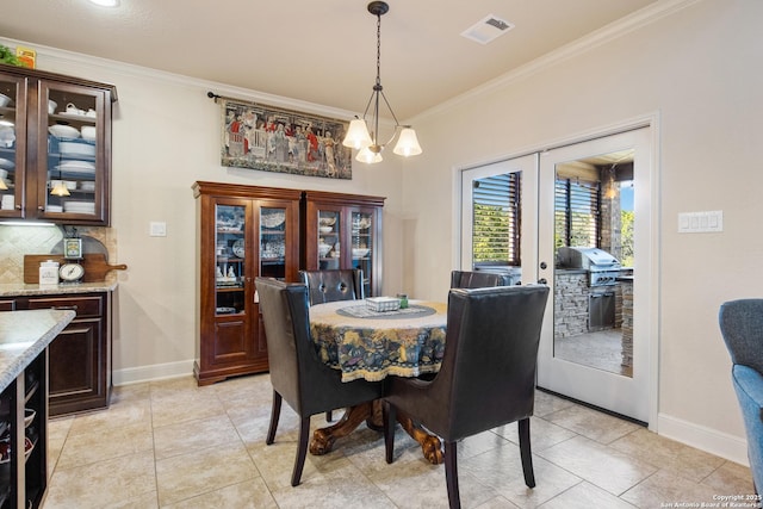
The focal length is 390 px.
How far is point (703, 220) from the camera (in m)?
2.238
